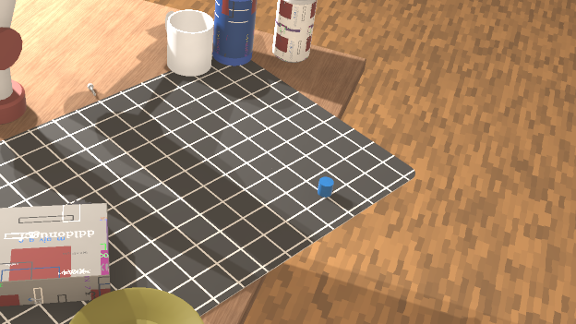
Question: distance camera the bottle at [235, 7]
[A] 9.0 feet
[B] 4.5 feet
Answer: B

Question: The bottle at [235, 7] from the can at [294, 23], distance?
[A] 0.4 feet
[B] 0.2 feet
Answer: A

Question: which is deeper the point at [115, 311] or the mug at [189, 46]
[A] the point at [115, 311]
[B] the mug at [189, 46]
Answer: B

